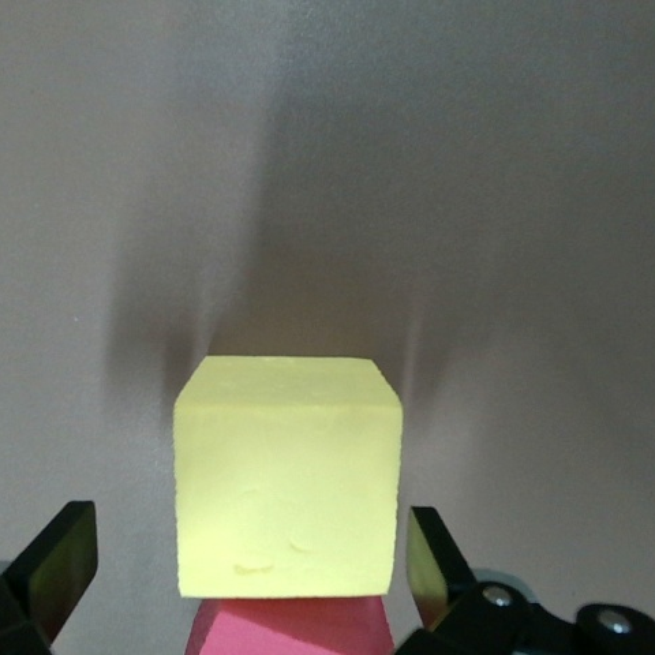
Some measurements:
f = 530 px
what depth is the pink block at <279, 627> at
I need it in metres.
0.156 m

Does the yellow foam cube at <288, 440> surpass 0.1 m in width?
no

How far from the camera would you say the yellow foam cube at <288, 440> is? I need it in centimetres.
14.5 cm

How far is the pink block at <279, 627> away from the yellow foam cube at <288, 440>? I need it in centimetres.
5.9 cm

